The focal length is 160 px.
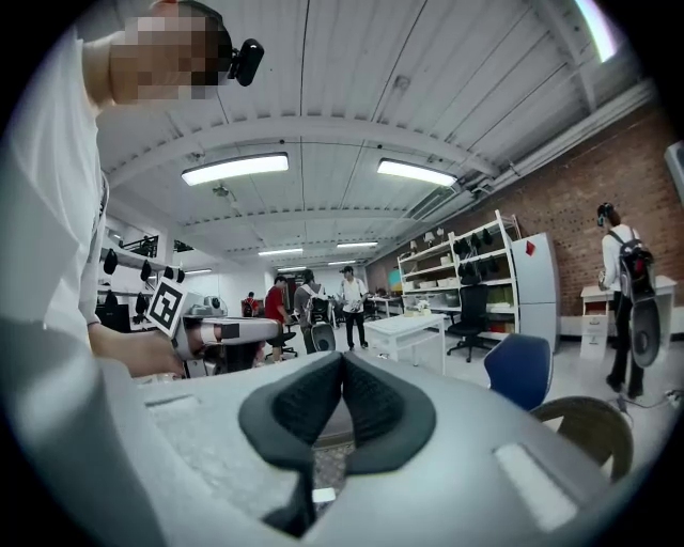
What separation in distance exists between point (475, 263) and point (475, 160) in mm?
1618

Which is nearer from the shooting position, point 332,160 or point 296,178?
point 332,160

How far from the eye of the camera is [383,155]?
73.03 inches

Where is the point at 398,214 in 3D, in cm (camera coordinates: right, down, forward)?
(125.8, -132.5, 346.6)

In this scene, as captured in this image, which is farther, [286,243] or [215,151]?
[286,243]

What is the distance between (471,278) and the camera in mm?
2225

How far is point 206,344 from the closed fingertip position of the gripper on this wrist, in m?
0.191

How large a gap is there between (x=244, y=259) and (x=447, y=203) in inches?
225.56

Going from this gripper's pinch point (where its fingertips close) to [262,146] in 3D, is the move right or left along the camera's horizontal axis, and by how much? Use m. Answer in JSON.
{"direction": "left", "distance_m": 0.926}

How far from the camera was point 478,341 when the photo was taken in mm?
1972

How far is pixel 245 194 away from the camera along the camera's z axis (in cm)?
222.4

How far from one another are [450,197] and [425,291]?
7.199ft

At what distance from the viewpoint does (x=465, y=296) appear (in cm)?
228.3

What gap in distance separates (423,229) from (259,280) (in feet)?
16.962

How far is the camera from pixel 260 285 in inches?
187.43

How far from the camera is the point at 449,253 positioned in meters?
3.043

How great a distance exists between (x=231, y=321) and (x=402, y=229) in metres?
5.039

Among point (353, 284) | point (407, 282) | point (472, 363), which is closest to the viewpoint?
point (472, 363)

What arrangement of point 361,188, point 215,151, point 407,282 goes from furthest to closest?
point 407,282 → point 361,188 → point 215,151

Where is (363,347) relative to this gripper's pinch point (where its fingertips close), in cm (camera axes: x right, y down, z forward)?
(43.3, 153.4, 302.7)

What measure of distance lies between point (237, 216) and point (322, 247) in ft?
8.711

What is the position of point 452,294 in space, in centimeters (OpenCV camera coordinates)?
(219.4, 45.7, 284.3)

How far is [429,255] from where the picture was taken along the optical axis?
386.5cm

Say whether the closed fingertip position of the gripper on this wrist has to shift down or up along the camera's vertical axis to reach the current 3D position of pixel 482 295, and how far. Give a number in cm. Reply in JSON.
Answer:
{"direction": "down", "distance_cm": 31.3}

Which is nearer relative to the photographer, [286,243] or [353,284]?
[353,284]

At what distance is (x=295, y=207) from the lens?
9.643 feet

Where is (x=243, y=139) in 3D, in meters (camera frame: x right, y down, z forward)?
(-0.946, -1.250, 1.105)
